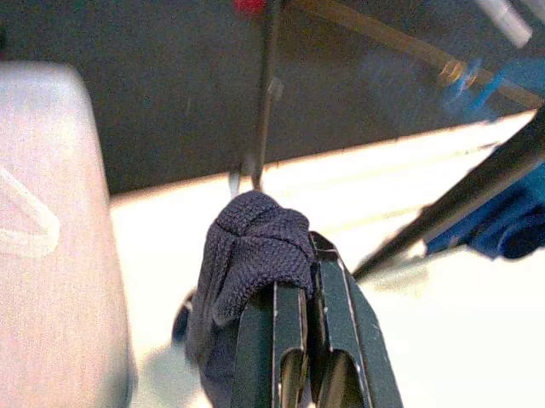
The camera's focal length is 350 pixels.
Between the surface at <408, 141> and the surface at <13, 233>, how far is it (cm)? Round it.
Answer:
roughly 97 centimetres
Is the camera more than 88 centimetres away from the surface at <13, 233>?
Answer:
no
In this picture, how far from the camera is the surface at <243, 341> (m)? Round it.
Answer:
roughly 0.07 metres
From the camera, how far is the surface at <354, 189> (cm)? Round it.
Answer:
roughly 94 centimetres
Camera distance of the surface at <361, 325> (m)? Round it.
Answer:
roughly 0.07 metres
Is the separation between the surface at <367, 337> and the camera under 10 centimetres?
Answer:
yes
